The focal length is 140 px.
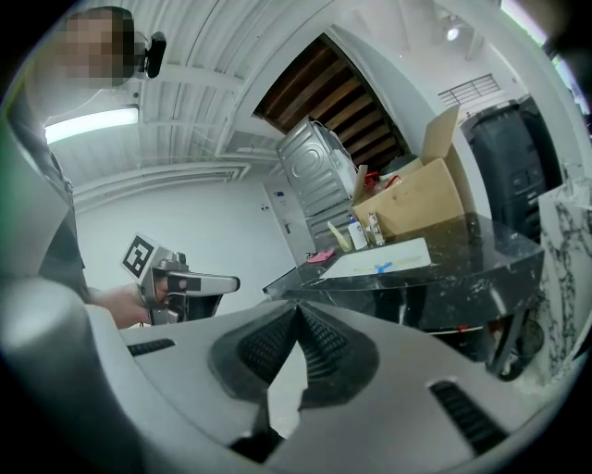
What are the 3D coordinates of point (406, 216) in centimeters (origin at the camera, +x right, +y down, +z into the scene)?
(54.7, -8.8, 59.0)

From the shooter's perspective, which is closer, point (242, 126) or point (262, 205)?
point (242, 126)

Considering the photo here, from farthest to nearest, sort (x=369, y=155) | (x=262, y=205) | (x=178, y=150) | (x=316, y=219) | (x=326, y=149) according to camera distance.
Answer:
1. (x=262, y=205)
2. (x=369, y=155)
3. (x=178, y=150)
4. (x=316, y=219)
5. (x=326, y=149)

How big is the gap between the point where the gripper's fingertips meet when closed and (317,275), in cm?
52.7

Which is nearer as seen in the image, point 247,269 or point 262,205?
point 247,269

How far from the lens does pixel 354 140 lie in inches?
73.04

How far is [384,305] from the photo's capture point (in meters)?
0.312

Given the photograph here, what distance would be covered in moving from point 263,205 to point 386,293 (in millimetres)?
2798

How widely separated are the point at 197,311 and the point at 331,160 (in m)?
1.183

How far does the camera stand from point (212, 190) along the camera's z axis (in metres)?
2.199

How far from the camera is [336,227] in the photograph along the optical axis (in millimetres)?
1159

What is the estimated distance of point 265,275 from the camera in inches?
96.34

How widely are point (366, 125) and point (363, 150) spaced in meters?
0.497

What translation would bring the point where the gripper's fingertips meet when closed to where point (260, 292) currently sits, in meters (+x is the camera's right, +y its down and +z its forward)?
(-0.625, 0.958, 2.167)

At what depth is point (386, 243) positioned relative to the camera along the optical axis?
63.8cm

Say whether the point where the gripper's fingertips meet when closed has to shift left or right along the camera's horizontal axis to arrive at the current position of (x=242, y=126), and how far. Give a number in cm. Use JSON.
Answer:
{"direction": "left", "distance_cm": 70.9}

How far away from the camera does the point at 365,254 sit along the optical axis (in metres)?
0.675

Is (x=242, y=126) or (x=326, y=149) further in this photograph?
(x=242, y=126)

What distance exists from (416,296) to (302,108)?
2.138 m

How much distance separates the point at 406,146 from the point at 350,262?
2410 mm

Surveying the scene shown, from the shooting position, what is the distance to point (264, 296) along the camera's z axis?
2294 mm

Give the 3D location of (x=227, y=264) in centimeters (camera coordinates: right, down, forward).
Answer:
(-110.5, 48.5, 205.2)

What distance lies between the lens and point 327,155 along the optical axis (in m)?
1.021

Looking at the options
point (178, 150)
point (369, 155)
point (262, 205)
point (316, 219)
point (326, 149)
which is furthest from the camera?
point (262, 205)

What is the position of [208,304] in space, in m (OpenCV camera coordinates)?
(-0.154, 0.123, 0.205)

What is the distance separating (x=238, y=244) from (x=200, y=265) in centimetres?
69.4

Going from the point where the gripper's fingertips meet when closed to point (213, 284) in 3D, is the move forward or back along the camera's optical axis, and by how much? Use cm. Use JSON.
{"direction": "forward", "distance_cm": 7.5}
